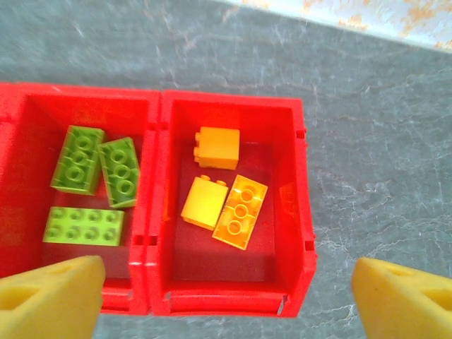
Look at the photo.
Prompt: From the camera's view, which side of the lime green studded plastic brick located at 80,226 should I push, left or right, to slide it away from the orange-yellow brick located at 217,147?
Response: Right

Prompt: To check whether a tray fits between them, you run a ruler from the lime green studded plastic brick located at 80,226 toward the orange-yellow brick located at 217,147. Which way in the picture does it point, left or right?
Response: Right

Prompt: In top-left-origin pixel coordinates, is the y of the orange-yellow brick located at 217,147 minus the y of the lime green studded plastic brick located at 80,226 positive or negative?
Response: Negative

